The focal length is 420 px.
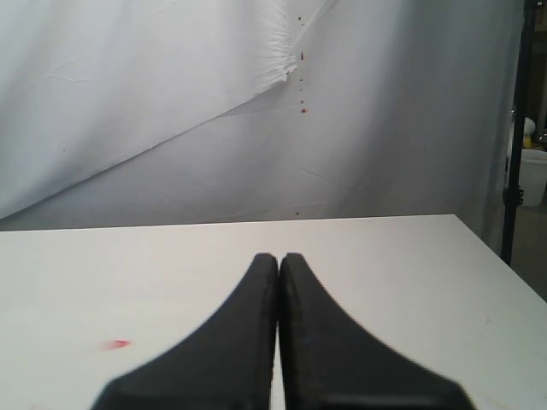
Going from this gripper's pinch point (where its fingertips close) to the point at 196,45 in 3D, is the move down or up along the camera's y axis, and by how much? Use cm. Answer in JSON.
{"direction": "up", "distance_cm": 31.5}

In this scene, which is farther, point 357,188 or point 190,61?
point 357,188

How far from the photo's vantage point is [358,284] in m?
0.531

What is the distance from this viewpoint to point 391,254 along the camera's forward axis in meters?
0.600

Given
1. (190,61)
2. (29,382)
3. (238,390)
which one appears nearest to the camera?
(238,390)

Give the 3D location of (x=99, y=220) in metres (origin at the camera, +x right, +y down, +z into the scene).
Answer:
(-0.396, 0.076, 0.970)

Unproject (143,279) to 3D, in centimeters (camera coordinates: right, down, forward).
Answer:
(-17.1, 12.2, 55.8)

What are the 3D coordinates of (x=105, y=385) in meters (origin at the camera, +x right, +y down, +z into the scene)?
(-0.153, 0.182, 0.390)

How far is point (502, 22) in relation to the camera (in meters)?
0.863

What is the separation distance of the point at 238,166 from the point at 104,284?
0.447 metres

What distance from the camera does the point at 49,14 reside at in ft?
2.630

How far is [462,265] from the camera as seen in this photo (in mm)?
571

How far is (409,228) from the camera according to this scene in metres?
0.678

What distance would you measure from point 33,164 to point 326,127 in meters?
0.632

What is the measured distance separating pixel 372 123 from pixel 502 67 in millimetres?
290

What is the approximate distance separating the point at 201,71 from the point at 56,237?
1.358 feet

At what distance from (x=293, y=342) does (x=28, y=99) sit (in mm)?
942

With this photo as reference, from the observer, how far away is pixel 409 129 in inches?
36.78

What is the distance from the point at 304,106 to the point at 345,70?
111mm

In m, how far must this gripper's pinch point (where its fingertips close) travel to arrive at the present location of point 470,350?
0.380

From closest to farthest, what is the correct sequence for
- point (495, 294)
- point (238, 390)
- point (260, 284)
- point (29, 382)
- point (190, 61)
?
point (238, 390), point (260, 284), point (29, 382), point (495, 294), point (190, 61)

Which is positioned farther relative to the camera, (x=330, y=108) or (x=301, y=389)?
(x=330, y=108)

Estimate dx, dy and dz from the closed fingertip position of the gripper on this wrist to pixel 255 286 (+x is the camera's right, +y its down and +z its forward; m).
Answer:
(-0.005, -0.012, -0.026)

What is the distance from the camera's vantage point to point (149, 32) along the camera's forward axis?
2.700ft

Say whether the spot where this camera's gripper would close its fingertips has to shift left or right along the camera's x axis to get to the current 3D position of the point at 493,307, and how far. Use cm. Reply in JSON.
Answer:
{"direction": "right", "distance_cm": 24.9}

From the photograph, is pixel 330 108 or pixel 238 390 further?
pixel 330 108

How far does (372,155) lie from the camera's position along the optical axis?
3.120 ft
